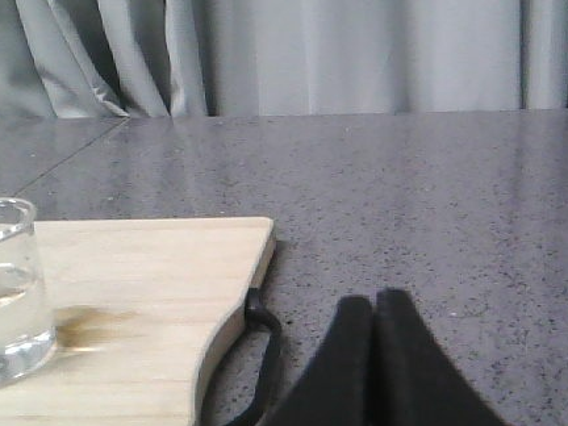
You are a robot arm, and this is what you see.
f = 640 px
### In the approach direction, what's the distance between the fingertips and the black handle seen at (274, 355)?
5 in forward.

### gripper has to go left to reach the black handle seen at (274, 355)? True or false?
True

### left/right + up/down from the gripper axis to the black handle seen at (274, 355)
2 in left; 4 in down.

